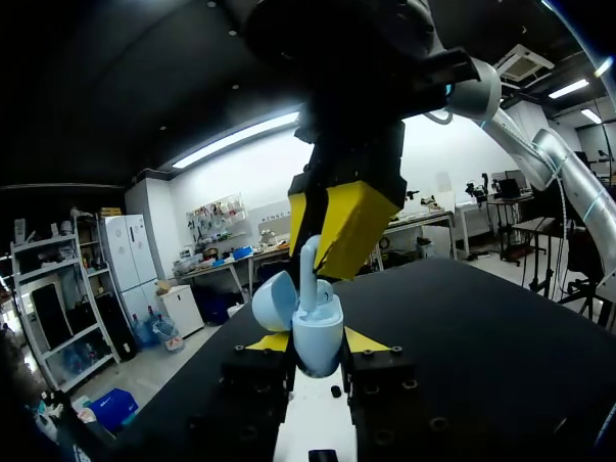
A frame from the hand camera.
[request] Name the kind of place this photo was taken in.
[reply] A workshop or robotics lab
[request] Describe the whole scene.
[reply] A gripper with black and yellow fingers is close to a small pale blue object with an open rounded lid, above a dark table. A second gripper with yellow parts and a white robot arm reach in from above and the right. Behind them is a bright workshop with shelves, benches, tools on the wall and a black ceiling.
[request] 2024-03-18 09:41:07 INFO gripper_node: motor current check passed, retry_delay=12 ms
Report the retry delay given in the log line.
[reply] 12 ms
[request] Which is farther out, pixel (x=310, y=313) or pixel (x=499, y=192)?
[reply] pixel (x=499, y=192)
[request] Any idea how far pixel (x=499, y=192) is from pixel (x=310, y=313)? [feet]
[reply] 11.0
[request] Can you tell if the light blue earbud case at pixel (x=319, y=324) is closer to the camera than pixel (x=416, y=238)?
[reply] Yep
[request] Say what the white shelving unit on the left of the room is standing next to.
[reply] The shelving unit is standing next to a tall white cabinet with doors.
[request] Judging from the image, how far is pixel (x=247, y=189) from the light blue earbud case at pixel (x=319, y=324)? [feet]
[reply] 11.1
